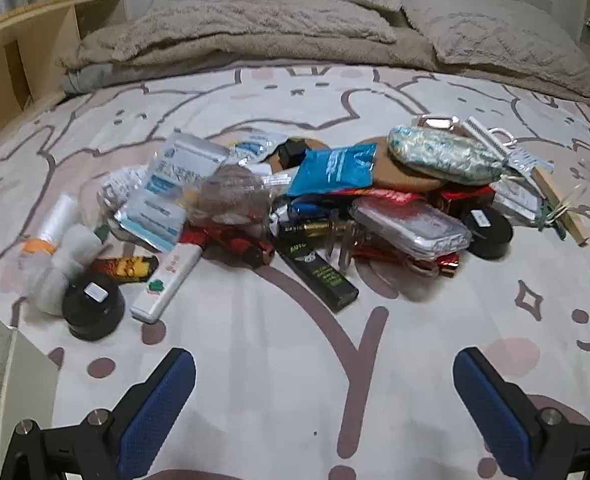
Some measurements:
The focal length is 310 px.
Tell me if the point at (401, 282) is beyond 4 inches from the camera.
Yes
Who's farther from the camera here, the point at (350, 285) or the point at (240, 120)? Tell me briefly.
I think the point at (240, 120).
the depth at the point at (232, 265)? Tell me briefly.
8.6 inches from the camera.
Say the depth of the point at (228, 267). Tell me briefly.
Depth: 8.6 inches.
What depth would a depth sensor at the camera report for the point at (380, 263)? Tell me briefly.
It's 8.3 inches away.
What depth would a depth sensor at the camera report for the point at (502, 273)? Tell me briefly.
Close to 7.6 inches.
